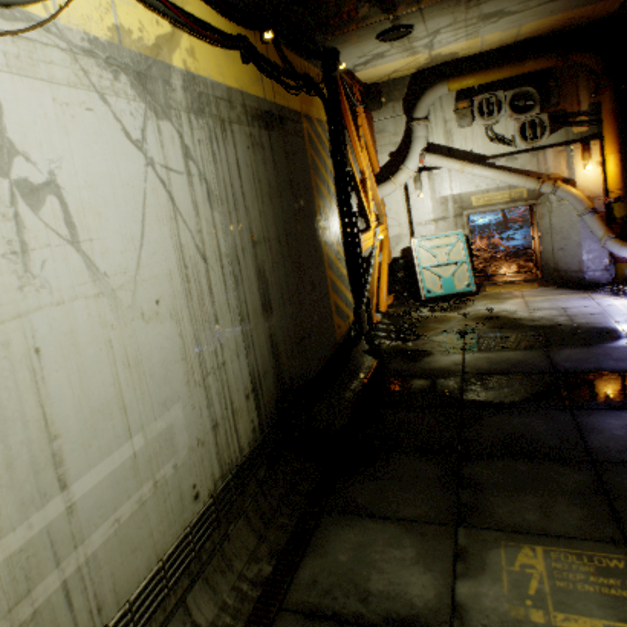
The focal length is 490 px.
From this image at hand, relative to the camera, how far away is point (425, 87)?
1503 cm

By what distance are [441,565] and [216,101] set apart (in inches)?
221

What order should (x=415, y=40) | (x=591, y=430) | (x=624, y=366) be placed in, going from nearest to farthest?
(x=591, y=430) → (x=624, y=366) → (x=415, y=40)

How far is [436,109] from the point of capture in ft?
51.3

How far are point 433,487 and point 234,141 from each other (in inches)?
197

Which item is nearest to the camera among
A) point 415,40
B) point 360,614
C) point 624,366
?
point 360,614

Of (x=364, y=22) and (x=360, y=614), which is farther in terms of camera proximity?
(x=364, y=22)

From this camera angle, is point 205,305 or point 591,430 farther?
point 591,430

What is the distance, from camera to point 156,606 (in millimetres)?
4065

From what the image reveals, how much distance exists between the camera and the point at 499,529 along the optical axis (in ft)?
18.6

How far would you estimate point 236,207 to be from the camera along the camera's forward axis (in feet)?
19.8

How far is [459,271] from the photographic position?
1600 centimetres

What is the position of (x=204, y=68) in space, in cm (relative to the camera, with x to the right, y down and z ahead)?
(-131, -293, 548)

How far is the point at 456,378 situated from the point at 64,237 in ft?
26.3

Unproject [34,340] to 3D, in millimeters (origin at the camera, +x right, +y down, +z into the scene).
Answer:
(-1857, 176, 3040)

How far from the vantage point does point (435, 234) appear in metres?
16.1

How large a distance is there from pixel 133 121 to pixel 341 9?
21.7ft

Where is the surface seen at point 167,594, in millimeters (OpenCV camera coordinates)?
(-1260, 2351, 4203)

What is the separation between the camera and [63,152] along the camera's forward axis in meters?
3.34

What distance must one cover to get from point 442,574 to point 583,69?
1459 cm

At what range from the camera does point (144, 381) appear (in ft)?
13.5

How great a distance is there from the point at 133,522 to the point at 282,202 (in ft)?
16.8

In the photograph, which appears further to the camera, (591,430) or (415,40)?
(415,40)
